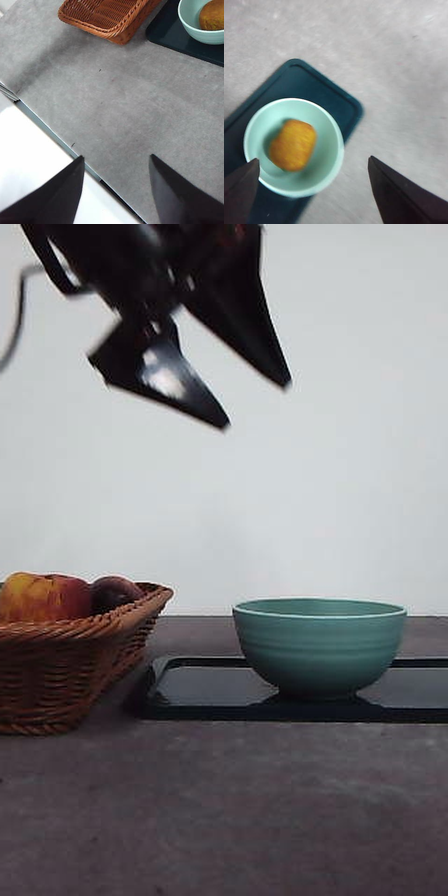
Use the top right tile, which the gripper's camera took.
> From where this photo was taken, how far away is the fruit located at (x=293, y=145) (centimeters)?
27.4
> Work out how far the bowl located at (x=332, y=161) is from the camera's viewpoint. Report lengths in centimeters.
27.5
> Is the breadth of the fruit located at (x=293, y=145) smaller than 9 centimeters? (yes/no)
Yes.
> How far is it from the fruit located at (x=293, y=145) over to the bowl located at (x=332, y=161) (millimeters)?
55
